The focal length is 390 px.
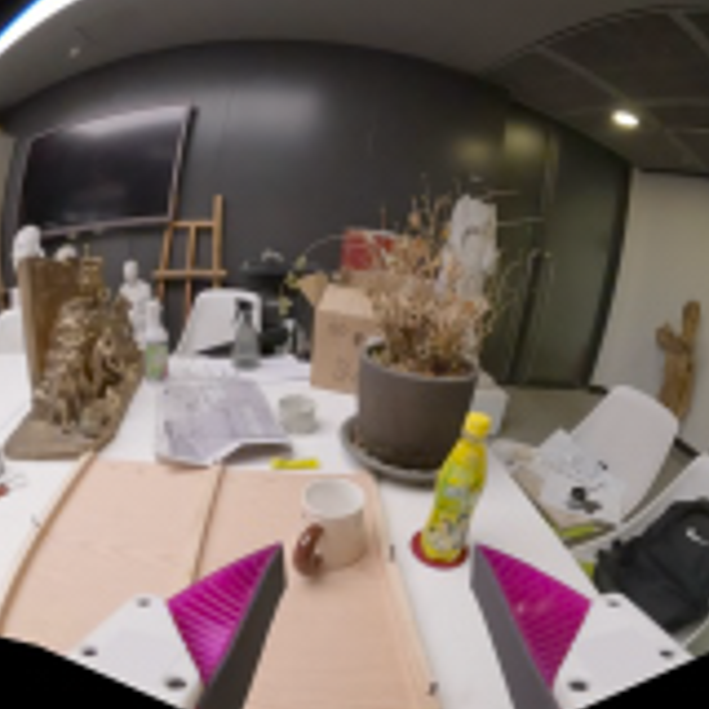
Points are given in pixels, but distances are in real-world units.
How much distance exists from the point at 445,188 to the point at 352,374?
7.172 ft

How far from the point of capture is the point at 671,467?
228.8 centimetres

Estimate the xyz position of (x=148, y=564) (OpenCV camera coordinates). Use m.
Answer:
(-0.288, 0.271, 0.412)

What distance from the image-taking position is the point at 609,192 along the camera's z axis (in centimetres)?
309.3

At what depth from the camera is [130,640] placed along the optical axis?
0.214 ft

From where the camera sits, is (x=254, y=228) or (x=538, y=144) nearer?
(x=254, y=228)

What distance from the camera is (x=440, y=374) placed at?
0.694 metres

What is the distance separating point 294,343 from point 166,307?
124.4 centimetres

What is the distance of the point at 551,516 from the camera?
99.1 centimetres

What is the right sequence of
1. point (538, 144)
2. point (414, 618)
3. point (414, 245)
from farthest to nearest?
point (538, 144)
point (414, 245)
point (414, 618)

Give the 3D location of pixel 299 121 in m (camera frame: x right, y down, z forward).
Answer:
(-0.406, -1.632, 2.316)

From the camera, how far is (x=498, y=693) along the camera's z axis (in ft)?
0.911

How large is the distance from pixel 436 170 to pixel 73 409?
2718 mm

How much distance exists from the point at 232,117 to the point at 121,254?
121.4 cm

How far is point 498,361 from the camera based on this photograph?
3.424 metres

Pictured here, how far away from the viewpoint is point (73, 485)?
518 millimetres

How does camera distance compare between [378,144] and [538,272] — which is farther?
[538,272]

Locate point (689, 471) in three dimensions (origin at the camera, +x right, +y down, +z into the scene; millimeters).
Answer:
(977, 305, 770)

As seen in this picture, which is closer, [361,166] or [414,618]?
[414,618]

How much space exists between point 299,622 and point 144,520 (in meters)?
0.293

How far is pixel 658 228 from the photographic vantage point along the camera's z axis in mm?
2864

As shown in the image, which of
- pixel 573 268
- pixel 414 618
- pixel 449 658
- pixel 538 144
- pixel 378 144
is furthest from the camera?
pixel 573 268

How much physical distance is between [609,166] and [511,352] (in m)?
2.341
